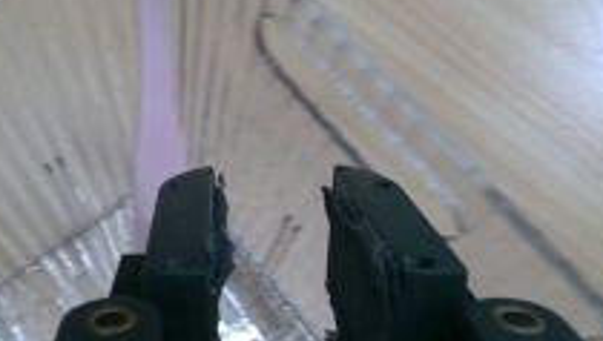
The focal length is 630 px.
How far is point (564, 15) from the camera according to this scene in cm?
26.9

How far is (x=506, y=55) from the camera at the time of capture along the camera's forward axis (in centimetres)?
25.7

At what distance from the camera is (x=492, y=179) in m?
0.233

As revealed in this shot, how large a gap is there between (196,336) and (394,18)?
0.669 feet

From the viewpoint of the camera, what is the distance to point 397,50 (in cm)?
24.9

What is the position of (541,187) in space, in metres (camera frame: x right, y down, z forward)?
(0.084, 0.006, 0.235)

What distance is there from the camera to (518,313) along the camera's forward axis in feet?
0.247

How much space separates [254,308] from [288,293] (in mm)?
12

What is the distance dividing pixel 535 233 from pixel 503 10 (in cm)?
10.0

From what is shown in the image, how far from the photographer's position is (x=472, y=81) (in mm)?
249

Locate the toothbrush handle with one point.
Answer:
(162, 81)

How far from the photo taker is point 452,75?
24.9cm

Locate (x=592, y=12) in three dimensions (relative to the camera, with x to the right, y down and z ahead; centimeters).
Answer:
(11.7, -6.4, 27.2)

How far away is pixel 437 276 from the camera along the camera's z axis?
0.246ft

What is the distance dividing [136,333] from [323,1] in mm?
208
